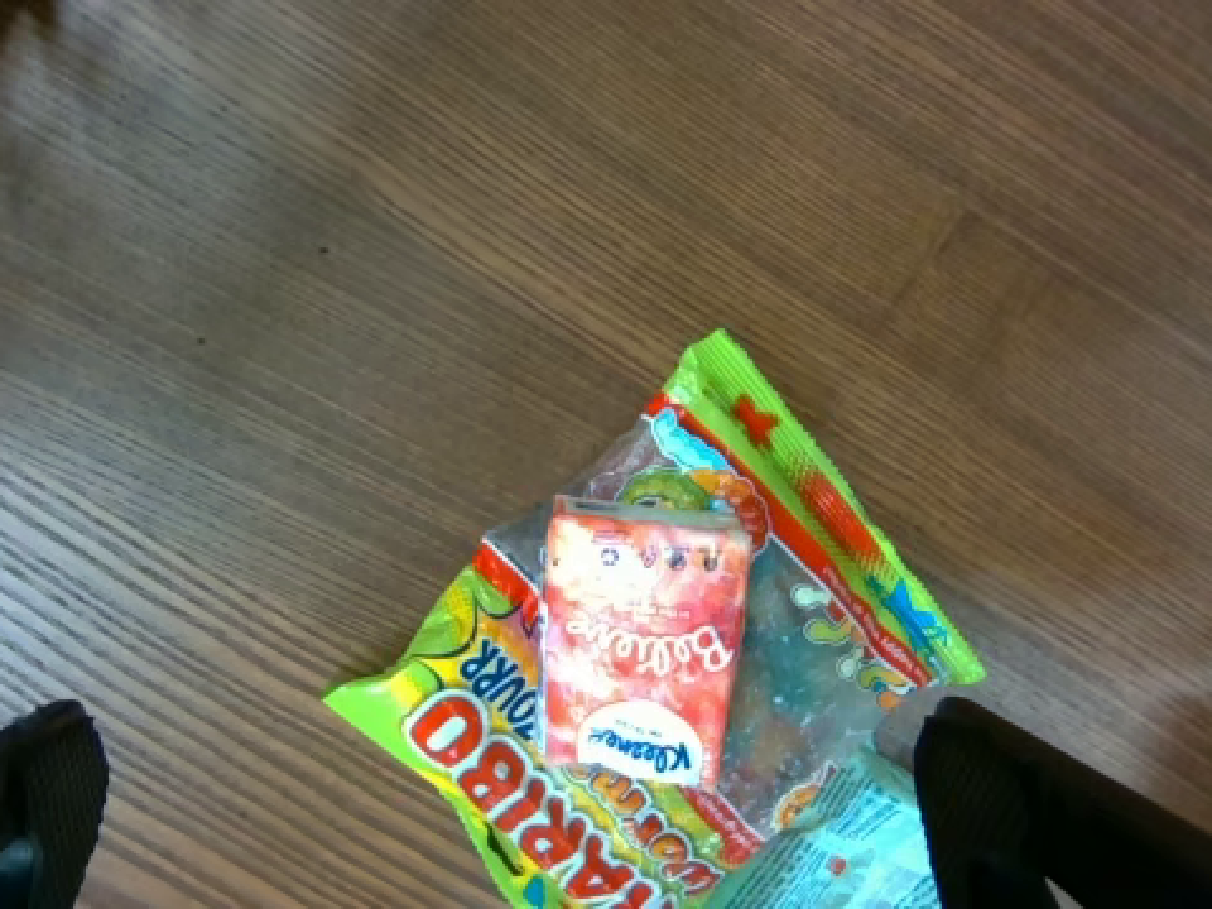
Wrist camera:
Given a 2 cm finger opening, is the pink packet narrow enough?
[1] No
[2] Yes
1
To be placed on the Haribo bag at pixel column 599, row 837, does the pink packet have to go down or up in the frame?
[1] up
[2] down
2
